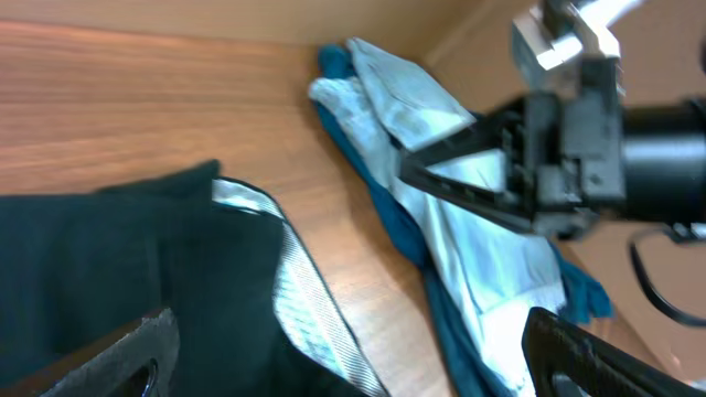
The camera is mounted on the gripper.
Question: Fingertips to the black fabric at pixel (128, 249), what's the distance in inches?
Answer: 6.8in.

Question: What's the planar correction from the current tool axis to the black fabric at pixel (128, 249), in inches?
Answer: Left: 5.1in; down: 1.8in.

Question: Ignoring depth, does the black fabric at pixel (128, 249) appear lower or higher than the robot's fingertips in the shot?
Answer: Higher.

